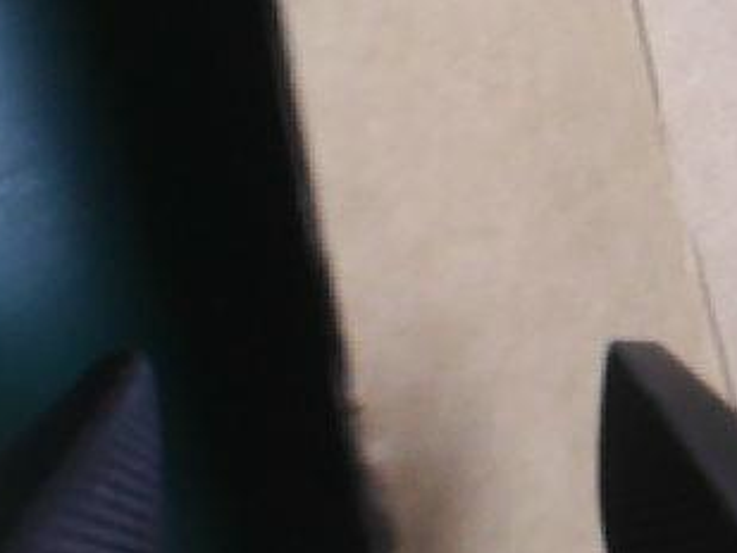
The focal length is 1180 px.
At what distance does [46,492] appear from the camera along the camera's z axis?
9.1 centimetres

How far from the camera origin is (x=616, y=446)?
0.376ft

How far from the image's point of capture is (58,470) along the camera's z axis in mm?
94

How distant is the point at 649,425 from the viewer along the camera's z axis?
0.340 ft

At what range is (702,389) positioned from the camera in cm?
10.6

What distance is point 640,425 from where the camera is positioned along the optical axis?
0.106 metres

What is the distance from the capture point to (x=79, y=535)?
9.4cm

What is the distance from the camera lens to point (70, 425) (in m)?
0.101
